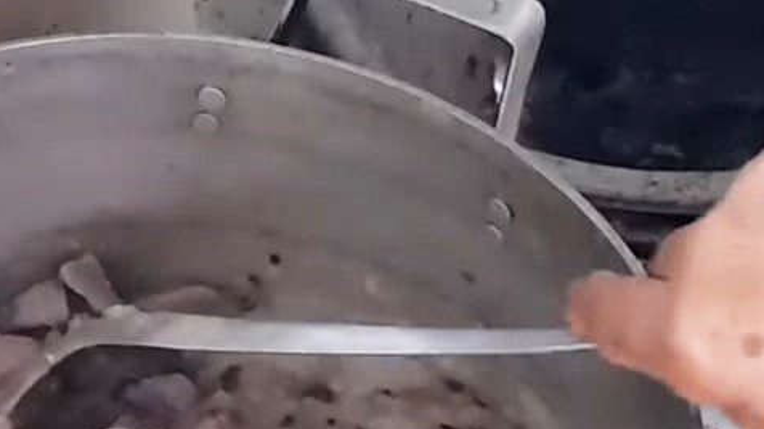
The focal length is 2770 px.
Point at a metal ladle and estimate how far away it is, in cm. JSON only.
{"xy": [286, 339], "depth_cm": 109.1}
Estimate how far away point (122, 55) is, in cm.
109.0
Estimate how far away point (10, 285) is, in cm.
120.3
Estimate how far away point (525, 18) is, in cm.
101.2
